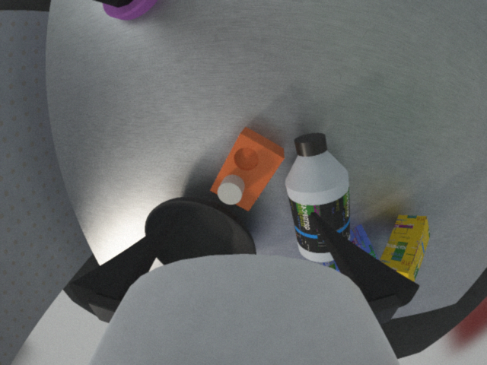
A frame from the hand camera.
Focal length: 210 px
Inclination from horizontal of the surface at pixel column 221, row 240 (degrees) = 0°
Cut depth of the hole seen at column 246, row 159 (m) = 0.005 m
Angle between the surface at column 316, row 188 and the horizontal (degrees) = 37°
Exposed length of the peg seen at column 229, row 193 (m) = 0.019 m
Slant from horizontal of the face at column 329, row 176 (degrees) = 41°
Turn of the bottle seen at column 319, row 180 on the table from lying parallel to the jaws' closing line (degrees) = 73°
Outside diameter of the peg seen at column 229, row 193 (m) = 0.024 m
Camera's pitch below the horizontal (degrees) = 62°
